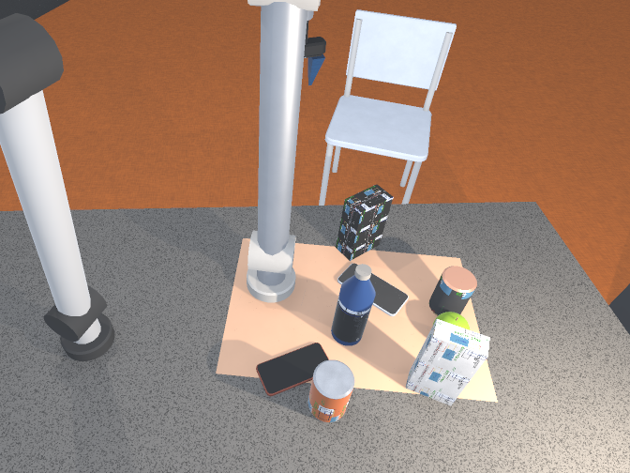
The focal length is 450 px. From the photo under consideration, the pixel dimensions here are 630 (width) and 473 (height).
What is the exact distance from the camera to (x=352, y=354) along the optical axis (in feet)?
3.147

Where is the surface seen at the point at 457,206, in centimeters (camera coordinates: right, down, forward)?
(40.9, -8.5, 133.3)

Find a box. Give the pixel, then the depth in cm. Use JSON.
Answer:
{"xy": [447, 361], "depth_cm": 81.3}

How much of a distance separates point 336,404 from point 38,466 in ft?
1.723

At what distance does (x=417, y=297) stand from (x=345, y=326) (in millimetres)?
245

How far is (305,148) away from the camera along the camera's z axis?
2658 mm

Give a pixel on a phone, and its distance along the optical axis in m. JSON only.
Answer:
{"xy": [291, 369], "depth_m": 0.910}

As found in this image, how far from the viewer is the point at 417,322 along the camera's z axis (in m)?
1.035

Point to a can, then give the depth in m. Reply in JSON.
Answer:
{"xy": [453, 290], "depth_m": 0.975}

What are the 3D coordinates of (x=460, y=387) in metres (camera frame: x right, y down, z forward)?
(0.267, 0.277, 0.850)

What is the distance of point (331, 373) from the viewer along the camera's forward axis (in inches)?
31.65

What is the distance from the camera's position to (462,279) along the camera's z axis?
0.992 m

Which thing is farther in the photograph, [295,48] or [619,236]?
[619,236]

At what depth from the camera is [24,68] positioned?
1.442 feet

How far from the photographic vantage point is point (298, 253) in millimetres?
1143

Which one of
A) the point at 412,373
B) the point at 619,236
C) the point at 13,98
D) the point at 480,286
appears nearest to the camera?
the point at 13,98

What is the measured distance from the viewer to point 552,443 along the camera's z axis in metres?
0.876

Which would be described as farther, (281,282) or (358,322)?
(281,282)

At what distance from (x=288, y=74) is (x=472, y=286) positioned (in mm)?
596

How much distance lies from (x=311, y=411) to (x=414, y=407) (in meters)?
0.205
